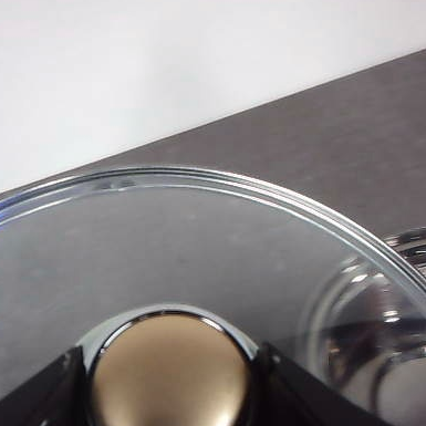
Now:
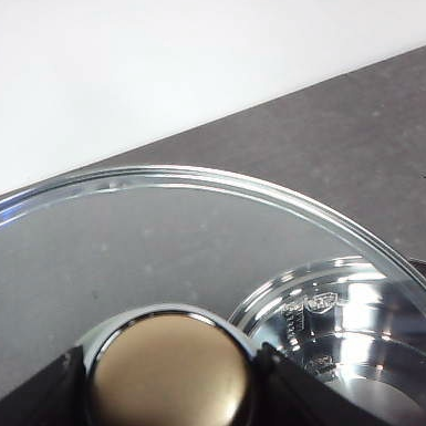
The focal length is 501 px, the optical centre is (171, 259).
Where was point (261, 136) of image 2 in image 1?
[363, 103]
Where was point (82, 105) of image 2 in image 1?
[181, 70]
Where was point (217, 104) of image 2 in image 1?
[318, 69]
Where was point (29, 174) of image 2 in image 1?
[126, 138]
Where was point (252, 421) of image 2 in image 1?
on the gripper
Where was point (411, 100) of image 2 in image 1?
out of view
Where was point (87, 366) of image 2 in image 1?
on the gripper
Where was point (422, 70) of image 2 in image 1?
out of view
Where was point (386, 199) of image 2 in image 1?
out of view
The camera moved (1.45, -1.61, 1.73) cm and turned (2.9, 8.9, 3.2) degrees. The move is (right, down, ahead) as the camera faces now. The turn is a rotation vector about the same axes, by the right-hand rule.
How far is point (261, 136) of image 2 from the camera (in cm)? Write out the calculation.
Match in image 1: (363, 103)
Lens distortion: small
Without the rotation = (363, 103) rotated by (-2.9, -8.9, -3.2) degrees = (268, 129)
Parallax in x = 268 - 261 = 7 px, too small to triangulate
Estimated depth: about 82.0 cm
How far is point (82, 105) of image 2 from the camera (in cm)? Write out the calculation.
Match in image 1: (181, 70)
Lens distortion: small
Without the rotation = (181, 70) rotated by (-2.9, -8.9, -3.2) degrees = (93, 99)
Parallax in x = 93 - 82 = 11 px
Pixels from centre = 93 - 171 = -78 px
Depth = (focal length * move right - pixels from centre * move ahead) / parallax = (501 * 1.45 - (-78) * 1.73) / 11 = (726.45 - (-134.94)) / 11 = 861.39 / 11 = 78.3 cm
